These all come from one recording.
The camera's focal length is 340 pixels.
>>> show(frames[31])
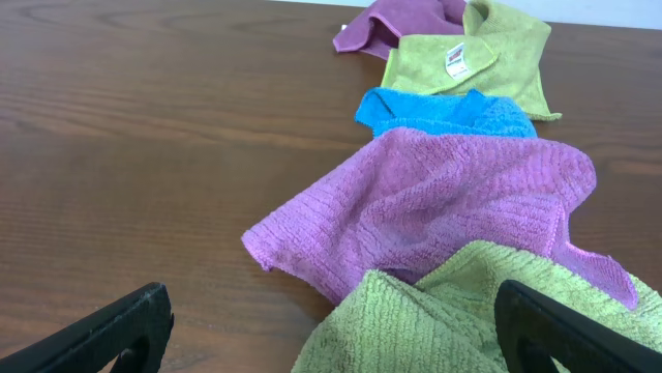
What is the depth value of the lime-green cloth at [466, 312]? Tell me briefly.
172 mm or so.
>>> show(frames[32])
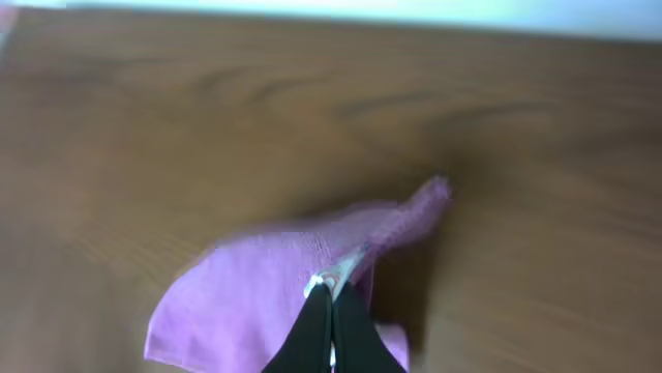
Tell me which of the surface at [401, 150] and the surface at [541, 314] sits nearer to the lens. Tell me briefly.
The surface at [541, 314] sits closer.
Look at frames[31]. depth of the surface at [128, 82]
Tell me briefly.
It's 372 mm away.
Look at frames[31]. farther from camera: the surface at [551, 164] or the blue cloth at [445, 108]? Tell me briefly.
The blue cloth at [445, 108].
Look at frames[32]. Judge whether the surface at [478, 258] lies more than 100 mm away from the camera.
yes
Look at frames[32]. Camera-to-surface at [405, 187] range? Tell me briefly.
310 mm, roughly.
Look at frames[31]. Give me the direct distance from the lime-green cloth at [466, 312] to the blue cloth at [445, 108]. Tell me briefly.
About 212 mm.
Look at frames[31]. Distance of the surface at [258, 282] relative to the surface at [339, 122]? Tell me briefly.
Looks like 183 mm.
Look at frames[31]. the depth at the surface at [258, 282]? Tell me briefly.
About 227 mm.
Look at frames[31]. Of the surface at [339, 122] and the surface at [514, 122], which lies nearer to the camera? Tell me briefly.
The nearer one is the surface at [514, 122].
